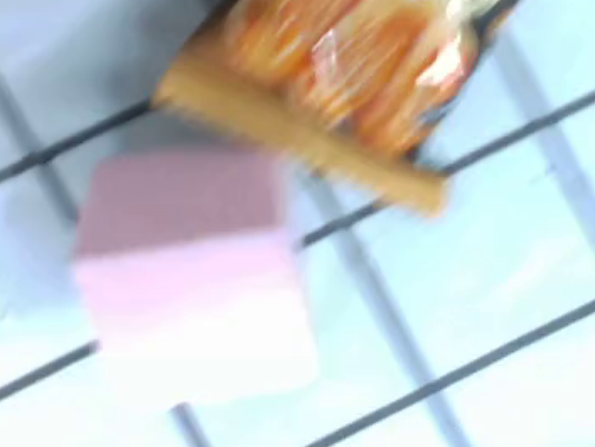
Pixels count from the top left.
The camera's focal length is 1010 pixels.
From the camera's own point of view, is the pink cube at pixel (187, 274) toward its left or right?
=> Left.
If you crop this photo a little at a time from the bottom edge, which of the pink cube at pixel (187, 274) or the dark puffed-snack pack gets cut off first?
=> The pink cube.
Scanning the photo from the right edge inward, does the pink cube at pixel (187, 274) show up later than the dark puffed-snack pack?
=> Yes.
